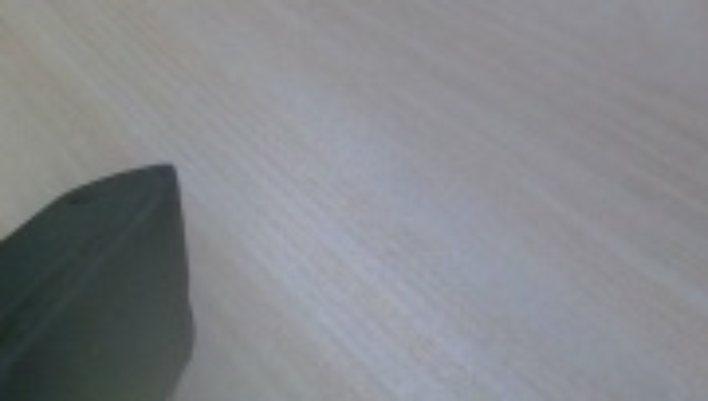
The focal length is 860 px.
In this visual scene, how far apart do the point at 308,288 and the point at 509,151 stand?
5.0 centimetres

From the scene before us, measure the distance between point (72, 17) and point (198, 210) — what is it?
77mm

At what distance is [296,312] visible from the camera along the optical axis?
0.169 m

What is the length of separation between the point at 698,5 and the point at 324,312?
0.110 meters

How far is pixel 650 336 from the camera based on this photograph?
149 millimetres

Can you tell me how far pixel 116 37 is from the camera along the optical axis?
223 millimetres

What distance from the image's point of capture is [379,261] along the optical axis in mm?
170

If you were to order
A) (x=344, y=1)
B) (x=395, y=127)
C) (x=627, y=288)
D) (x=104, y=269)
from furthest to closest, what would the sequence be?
(x=344, y=1) → (x=395, y=127) → (x=627, y=288) → (x=104, y=269)

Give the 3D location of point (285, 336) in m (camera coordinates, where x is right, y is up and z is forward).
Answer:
(-0.012, -0.025, 0.166)

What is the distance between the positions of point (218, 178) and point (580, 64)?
0.273 ft

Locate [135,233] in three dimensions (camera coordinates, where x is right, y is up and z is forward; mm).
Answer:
(-20, -3, 86)

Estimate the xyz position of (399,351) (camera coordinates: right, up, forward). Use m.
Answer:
(0.009, -0.028, 0.159)

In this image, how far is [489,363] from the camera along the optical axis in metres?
0.154

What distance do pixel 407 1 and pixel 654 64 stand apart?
63mm

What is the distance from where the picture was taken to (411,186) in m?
0.178

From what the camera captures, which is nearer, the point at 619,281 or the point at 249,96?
the point at 619,281

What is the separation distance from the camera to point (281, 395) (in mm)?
160

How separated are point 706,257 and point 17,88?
16.5cm

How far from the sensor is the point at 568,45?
190mm

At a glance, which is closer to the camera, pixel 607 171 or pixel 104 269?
pixel 104 269

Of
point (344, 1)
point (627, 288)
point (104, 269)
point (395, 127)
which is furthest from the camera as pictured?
point (344, 1)

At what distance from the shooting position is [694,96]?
17.5 cm
